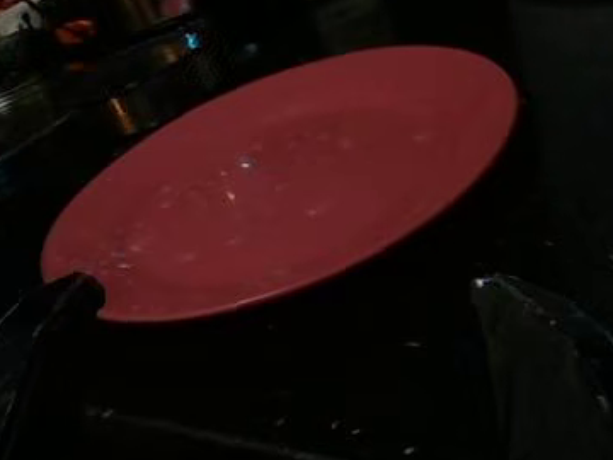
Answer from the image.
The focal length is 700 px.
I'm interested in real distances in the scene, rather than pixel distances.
As the crow flies, the spot at (x=429, y=210) to the spot at (x=22, y=97) is 46 centimetres.
The real-world distance between the spot at (x=423, y=174) and the spot at (x=515, y=108) is approximately 4 centimetres.
The real-world distance between the spot at (x=501, y=94) and the spot at (x=147, y=278) is approximately 15 centimetres.
The estimated depth of the spot at (x=147, y=278) from the camera is 27 centimetres.
